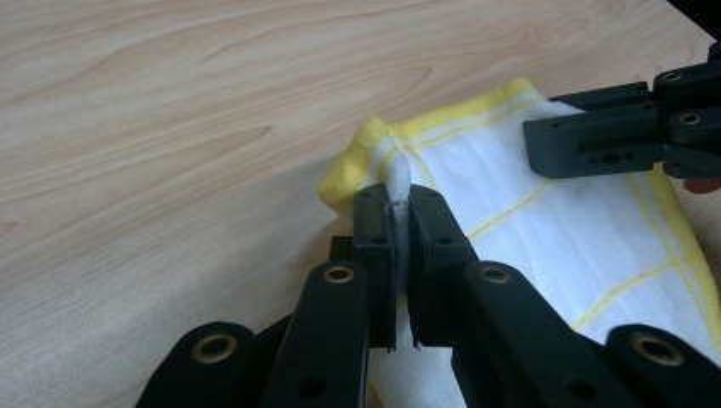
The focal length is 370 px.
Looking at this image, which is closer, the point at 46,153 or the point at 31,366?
the point at 31,366

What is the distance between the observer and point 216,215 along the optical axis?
0.437 ft

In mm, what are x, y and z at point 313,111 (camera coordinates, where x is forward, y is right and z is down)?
(167, -20, -42)

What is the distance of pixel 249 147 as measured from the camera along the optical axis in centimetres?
15.0

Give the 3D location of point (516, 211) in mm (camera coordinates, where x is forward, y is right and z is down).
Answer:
(124, 53, 3)

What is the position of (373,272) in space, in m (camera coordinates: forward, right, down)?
(0.077, 0.003, 0.015)

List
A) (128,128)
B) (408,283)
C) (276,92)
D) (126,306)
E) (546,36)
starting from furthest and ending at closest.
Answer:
1. (546,36)
2. (276,92)
3. (128,128)
4. (126,306)
5. (408,283)

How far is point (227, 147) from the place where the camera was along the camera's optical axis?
14.7 centimetres

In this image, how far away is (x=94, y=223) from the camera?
122 mm

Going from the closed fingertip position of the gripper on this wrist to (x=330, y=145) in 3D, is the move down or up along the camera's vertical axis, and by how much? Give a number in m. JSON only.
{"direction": "up", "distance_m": 0.032}

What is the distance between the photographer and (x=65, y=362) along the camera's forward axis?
0.336ft

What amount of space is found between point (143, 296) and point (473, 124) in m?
0.124

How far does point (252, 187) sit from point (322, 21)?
11.1 centimetres

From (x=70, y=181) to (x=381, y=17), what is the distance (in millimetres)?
174

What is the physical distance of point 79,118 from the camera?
0.138 meters

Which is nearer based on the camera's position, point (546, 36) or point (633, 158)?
point (633, 158)

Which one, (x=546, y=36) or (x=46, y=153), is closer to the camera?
(x=46, y=153)

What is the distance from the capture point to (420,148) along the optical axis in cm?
12.3

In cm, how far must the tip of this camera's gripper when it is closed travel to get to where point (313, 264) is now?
3.7

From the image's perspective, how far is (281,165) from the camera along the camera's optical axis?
0.149 metres

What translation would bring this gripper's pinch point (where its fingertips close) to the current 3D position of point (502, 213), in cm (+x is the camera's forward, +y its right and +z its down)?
(0.9, 3.7, -0.3)

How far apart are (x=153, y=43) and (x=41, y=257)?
102 millimetres

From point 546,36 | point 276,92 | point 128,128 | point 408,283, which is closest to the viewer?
point 408,283

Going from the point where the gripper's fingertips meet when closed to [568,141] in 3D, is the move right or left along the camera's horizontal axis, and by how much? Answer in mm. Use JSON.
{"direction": "right", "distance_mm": 55}

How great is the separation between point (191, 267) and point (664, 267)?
0.186 meters

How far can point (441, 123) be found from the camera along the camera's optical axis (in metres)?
0.131
